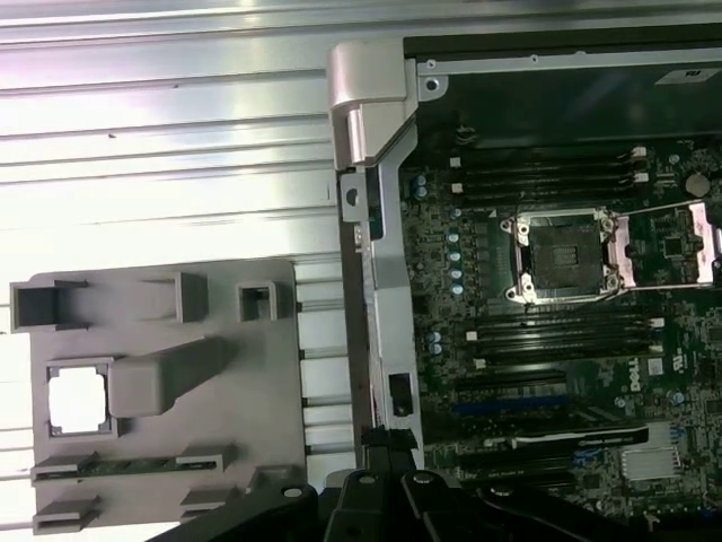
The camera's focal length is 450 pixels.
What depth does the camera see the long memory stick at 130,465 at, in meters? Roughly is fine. I'd say 0.35 m.
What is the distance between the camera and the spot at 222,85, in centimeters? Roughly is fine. I'd estimate 38 cm.
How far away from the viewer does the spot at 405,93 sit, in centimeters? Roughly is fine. It's 21 cm away.
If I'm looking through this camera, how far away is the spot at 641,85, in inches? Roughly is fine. The depth is 10 in.
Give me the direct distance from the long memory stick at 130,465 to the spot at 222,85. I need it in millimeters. Looks like 322 mm.
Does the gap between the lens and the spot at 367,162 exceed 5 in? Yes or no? Yes
